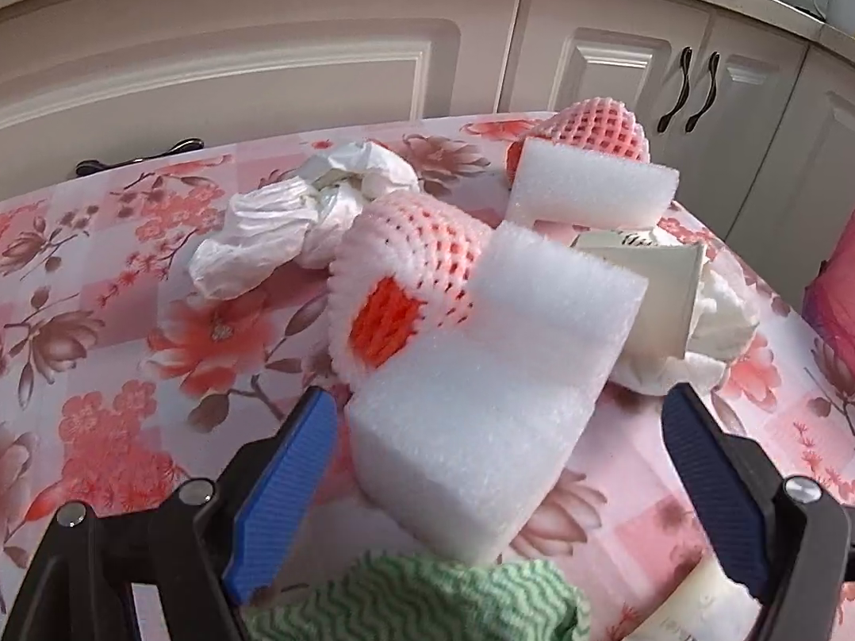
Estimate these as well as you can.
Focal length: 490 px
the white foam block at (561, 182) actual length (cm):
8.7
the white foam block at (561, 182) span across (cm):
4.2
the floral cloth at (86, 329) depth from viewpoint (cm):
19.6
